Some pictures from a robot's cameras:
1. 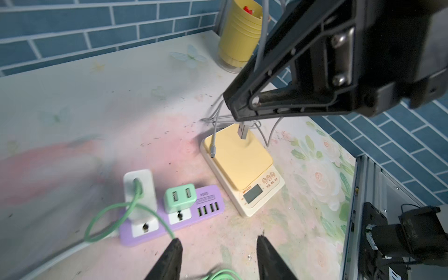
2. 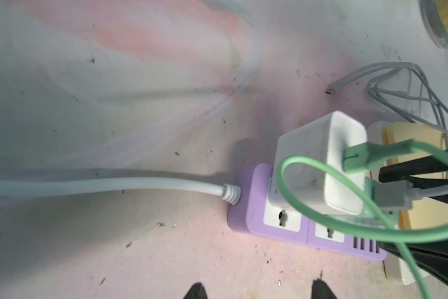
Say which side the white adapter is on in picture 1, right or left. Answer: left
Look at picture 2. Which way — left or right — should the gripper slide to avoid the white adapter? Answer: left
